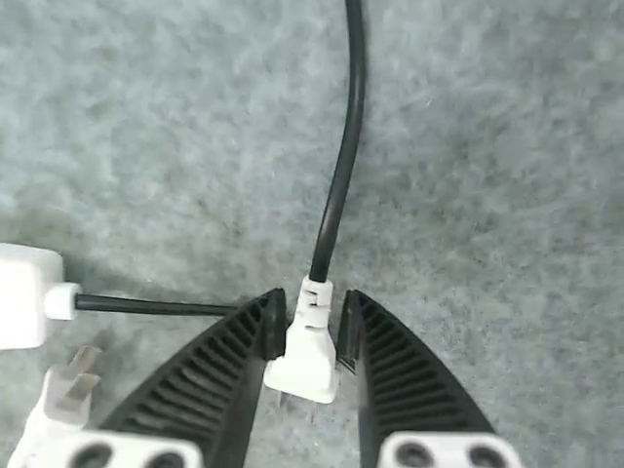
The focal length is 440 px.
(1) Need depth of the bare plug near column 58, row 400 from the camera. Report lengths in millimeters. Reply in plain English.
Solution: Looking through the camera, the bare plug near column 58, row 400 is about 138 millimeters away.
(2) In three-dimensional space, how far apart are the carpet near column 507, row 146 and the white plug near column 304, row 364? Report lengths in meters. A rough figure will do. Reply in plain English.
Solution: The straight-line distance between the carpet near column 507, row 146 and the white plug near column 304, row 364 is 0.09 meters.
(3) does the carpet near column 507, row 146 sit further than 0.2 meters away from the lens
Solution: no
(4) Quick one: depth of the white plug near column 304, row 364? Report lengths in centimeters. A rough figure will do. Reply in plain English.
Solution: From the lens, the white plug near column 304, row 364 is about 13 centimeters away.
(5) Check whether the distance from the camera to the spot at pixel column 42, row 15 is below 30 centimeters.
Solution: yes
